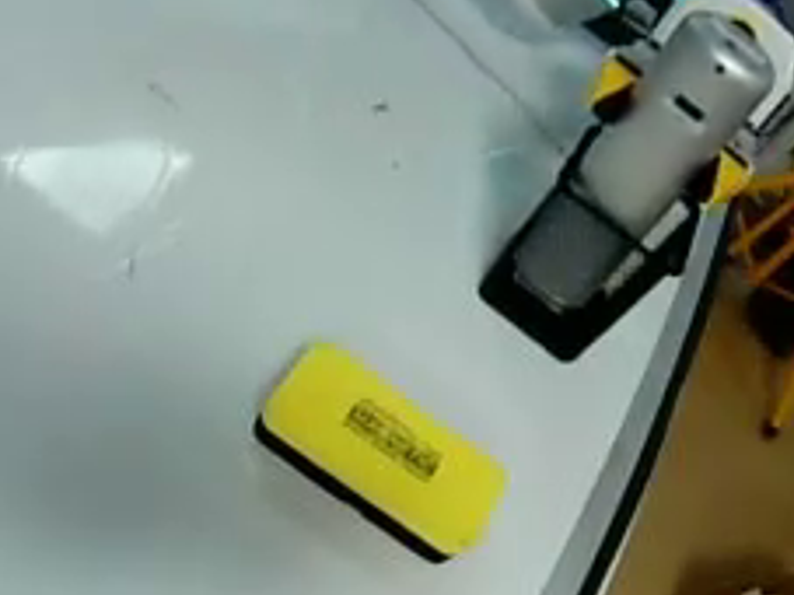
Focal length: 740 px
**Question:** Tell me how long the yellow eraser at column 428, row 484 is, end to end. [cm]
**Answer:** ~10.9 centimeters

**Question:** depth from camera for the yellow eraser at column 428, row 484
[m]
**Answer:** ~0.318 meters

